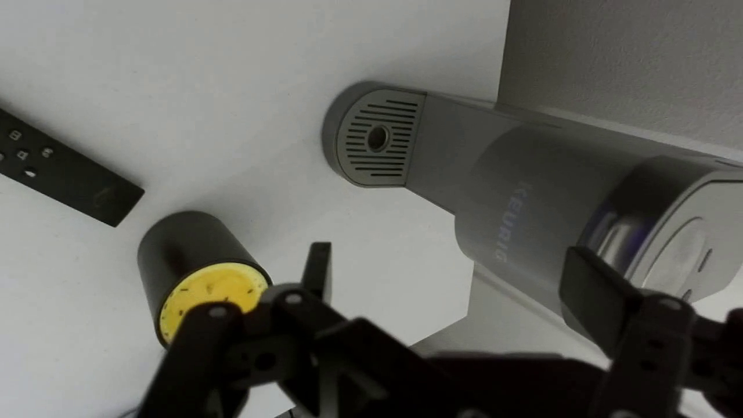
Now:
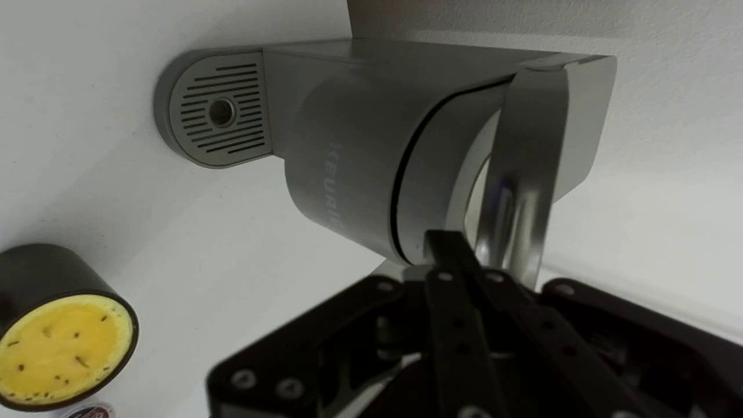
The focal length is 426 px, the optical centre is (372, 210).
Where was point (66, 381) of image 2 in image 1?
hidden
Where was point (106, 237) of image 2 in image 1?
[253, 222]
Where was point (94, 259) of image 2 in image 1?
[237, 238]
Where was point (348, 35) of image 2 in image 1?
[494, 97]
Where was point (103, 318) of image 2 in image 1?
[249, 291]
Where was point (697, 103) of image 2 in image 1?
out of view
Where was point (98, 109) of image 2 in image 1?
[286, 113]
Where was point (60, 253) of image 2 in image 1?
[221, 225]
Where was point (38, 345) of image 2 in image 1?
[198, 297]
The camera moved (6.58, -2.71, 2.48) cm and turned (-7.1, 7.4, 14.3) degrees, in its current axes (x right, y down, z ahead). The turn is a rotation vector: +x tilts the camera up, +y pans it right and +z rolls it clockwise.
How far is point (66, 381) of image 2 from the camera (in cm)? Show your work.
Match in image 1: hidden, so can't triangulate
Depth ≈ 29.9 cm
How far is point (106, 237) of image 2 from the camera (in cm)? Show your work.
Match in image 1: (253, 222)
Lens distortion: small
Corrected for the turn = (253, 222) rotated by (7.1, -7.4, -14.3) degrees = (192, 206)
Disparity in x = 192 - 106 = 86 px
Pixels from centre = 192 - 372 = -180 px
Depth = (focal length × move right - pixels from centre × move ahead) / disparity = (426 × 6.58 - (-180) × 2.48) / 86 = (2803.08 - (-446.4)) / 86 = 3249.48 / 86 = 37.8 cm
